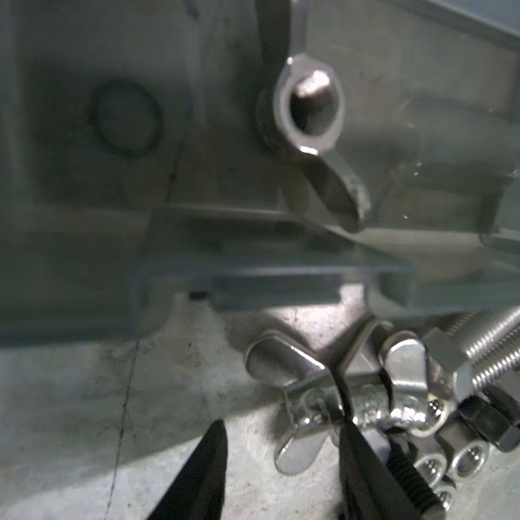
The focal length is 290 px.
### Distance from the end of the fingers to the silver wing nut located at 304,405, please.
approx. 1.3 cm

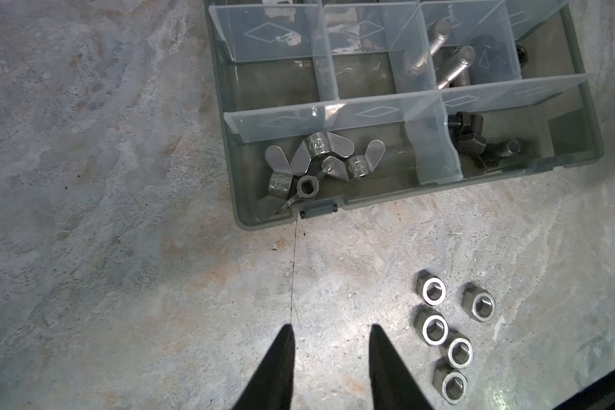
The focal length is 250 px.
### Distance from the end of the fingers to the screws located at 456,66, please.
approx. 20.3 cm

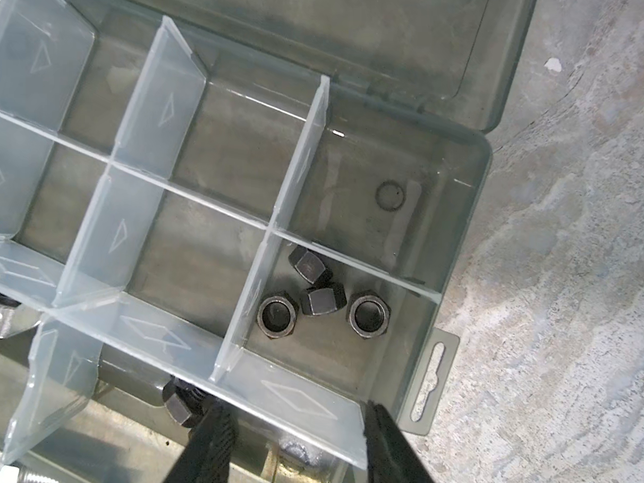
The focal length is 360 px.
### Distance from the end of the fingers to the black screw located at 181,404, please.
approx. 10.4 cm

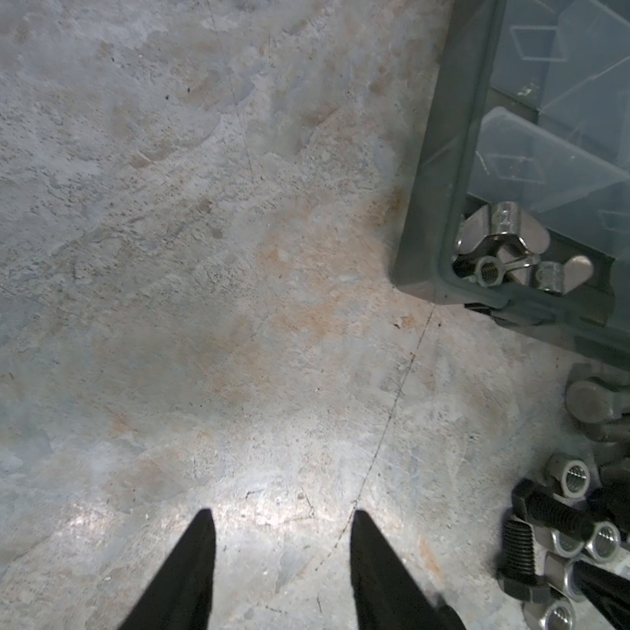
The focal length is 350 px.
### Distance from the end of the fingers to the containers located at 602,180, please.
approx. 19.6 cm

